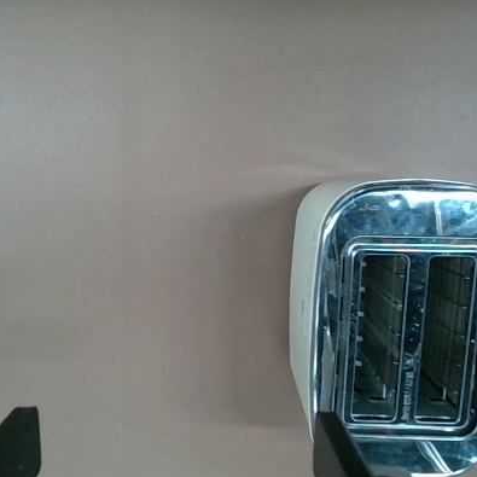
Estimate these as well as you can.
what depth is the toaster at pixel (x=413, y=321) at The camera is 0.364m from the toaster at pixel (x=413, y=321).
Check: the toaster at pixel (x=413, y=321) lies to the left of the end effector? No
